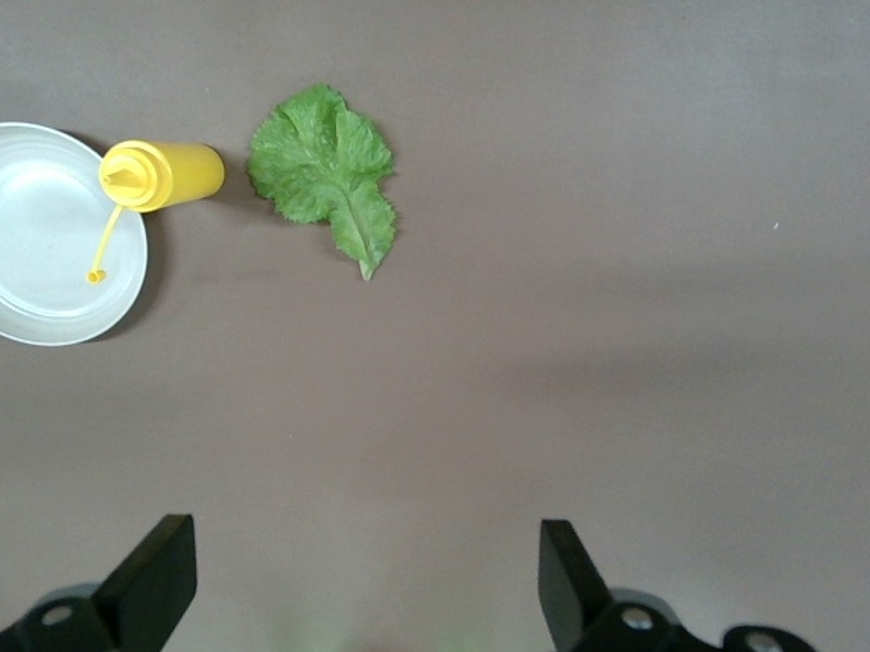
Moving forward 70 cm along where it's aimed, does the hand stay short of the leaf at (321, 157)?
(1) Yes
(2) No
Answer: 2
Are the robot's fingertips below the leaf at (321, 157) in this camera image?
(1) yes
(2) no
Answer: 1
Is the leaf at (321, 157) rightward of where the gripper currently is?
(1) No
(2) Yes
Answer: 1
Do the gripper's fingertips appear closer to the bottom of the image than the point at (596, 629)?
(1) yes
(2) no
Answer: 2
